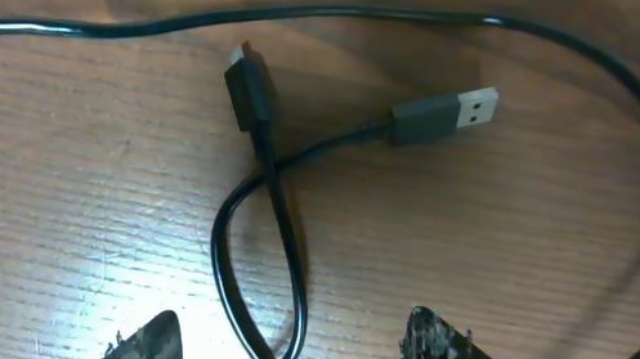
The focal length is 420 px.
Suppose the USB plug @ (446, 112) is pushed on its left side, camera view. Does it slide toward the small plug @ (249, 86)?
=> no
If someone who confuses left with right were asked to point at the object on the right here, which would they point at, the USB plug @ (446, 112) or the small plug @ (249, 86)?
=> the small plug
